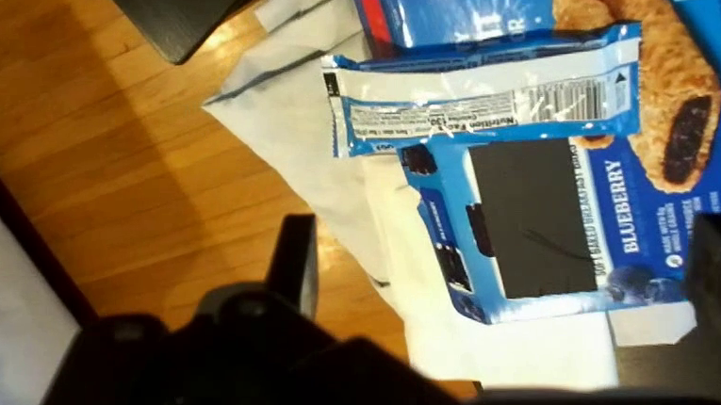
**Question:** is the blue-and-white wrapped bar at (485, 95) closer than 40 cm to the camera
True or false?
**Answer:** True.

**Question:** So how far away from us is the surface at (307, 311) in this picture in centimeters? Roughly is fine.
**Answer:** 14 cm.

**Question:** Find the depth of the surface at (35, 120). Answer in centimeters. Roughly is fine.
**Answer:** 150 cm.

